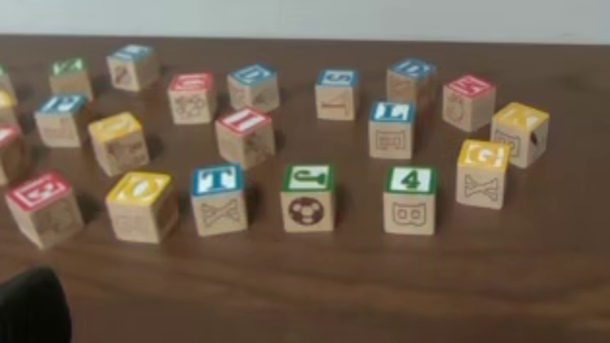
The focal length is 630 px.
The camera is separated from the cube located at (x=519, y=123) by 43cm.
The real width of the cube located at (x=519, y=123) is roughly 4cm.
